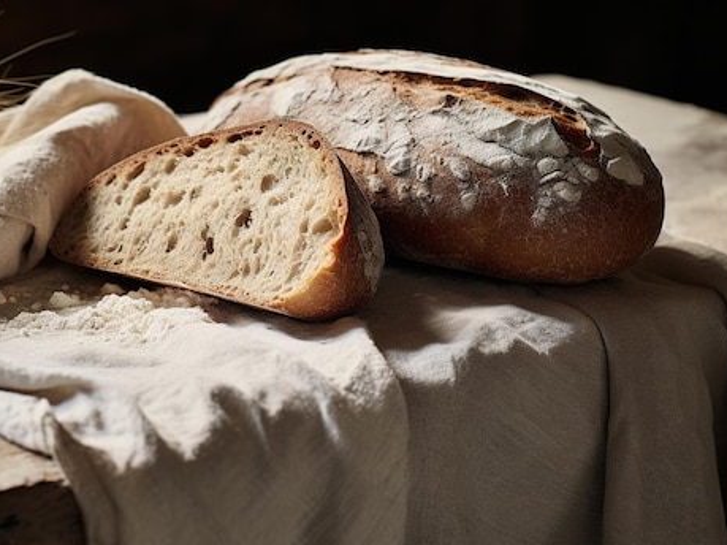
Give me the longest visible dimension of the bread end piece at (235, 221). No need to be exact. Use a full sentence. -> The object referred to as the bread end piece at (235, 221) is roughly 166 millimeters long.
